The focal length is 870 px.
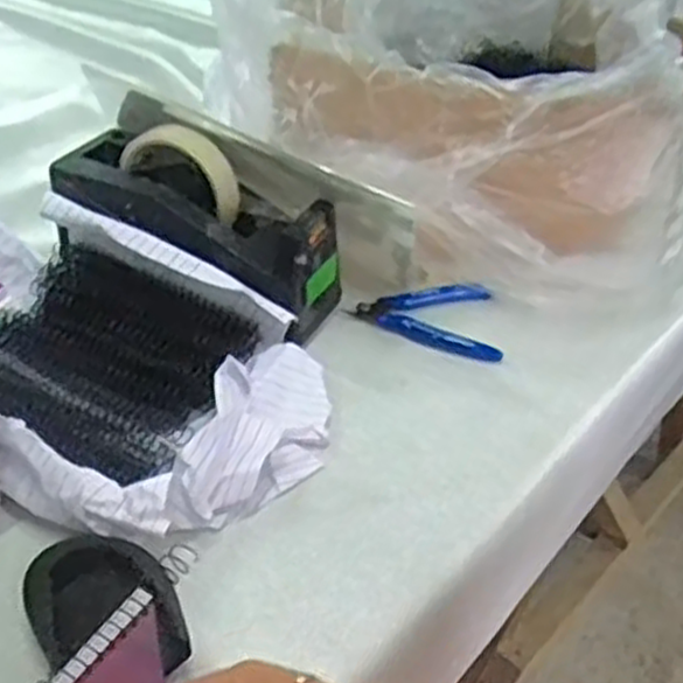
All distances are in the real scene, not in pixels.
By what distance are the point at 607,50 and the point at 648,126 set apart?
0.17 meters

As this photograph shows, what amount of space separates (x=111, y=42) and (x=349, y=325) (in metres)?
0.55

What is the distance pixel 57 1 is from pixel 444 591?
906mm

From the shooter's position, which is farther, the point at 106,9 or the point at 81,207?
the point at 106,9

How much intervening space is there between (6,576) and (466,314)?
1.160 feet

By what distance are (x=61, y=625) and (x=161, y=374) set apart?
174 millimetres

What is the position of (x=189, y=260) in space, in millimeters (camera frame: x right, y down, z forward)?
(-101, -54, 593)

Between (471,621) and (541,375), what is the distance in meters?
0.19

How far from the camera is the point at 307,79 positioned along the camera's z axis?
1.988 feet

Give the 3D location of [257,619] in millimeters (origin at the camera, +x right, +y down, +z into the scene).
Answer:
(-43, 144, 458)

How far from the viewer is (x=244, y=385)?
20.86 inches

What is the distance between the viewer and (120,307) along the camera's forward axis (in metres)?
0.61

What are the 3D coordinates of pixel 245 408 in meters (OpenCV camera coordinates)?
(-0.056, 0.039, 0.522)

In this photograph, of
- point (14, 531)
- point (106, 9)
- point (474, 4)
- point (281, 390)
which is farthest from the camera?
point (106, 9)

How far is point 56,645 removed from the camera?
1.379 feet

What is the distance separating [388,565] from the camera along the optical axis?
48.3cm

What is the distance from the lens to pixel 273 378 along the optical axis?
559 millimetres

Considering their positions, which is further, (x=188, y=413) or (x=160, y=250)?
(x=160, y=250)

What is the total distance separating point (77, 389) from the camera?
548 mm

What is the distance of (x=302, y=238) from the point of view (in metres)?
0.59

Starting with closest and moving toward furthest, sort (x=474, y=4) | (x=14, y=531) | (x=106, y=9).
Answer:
(x=14, y=531), (x=474, y=4), (x=106, y=9)

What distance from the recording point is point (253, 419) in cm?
52.0

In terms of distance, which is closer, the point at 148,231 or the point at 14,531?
the point at 14,531
